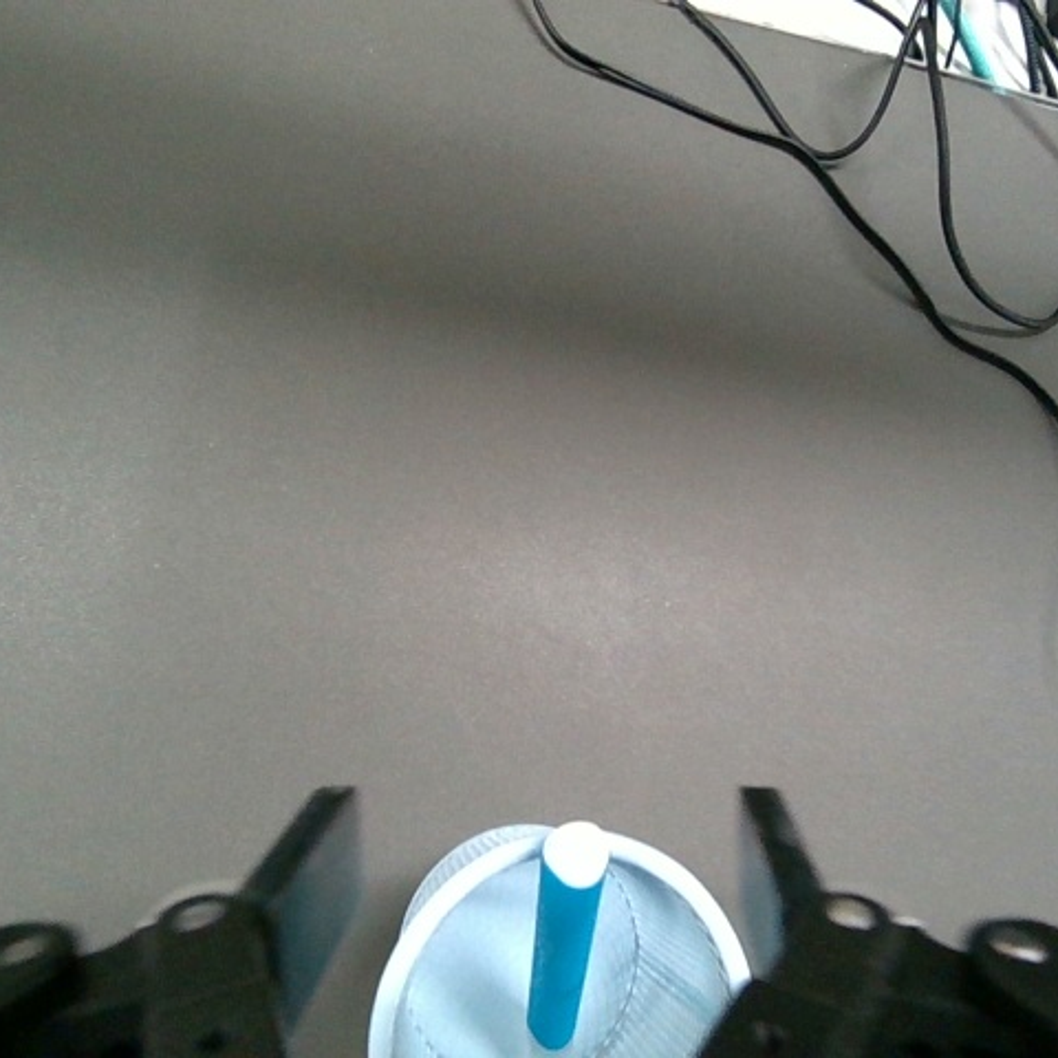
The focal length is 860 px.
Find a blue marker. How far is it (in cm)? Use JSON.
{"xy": [576, 847], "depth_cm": 18.9}
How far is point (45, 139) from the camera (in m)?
0.325
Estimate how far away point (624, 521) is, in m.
0.332
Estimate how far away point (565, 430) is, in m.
0.337
